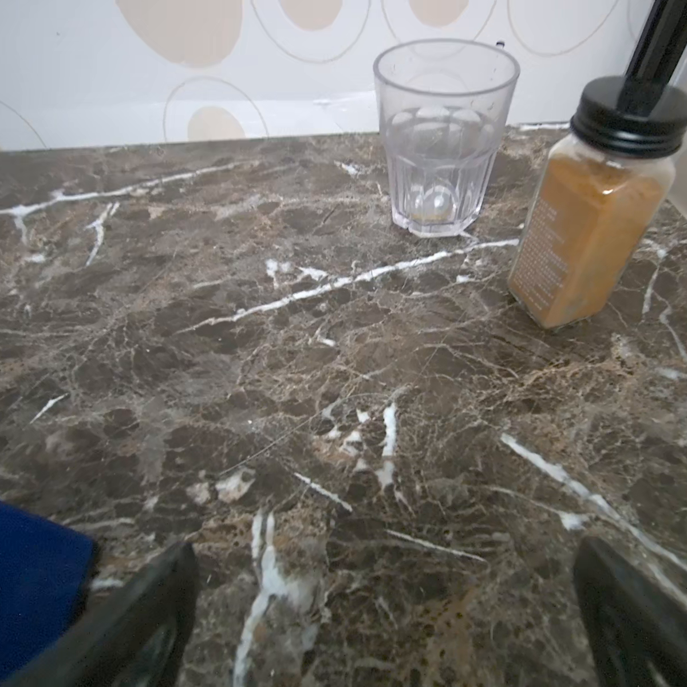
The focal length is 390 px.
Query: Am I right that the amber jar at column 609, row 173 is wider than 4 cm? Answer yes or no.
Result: Yes
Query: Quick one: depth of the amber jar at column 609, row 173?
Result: 15.6 cm
